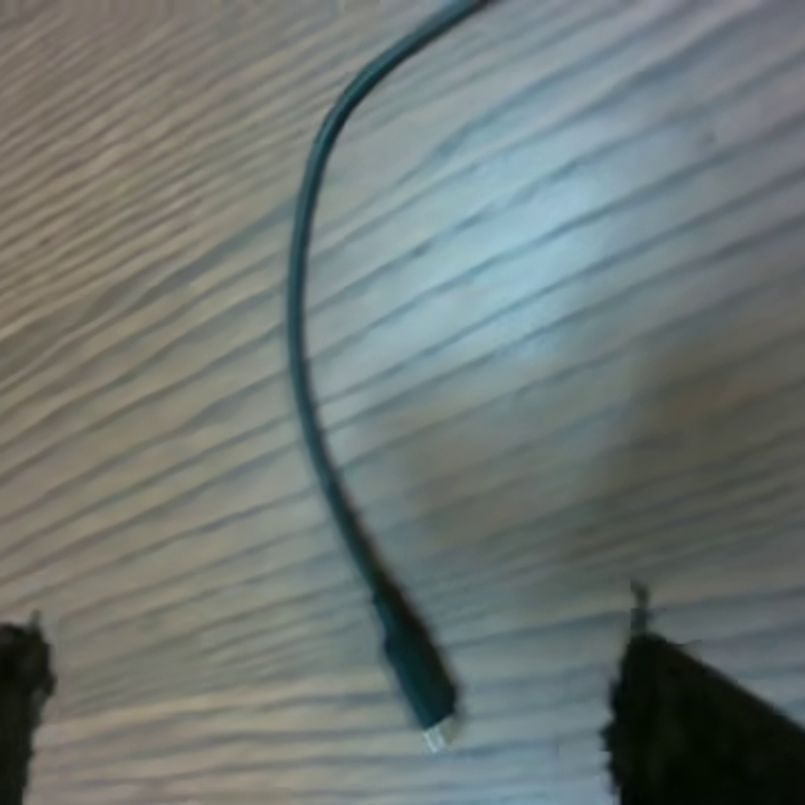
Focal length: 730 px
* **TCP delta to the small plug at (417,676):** 2.0 centimetres to the right, 7.0 centimetres down and 6.7 centimetres forward.
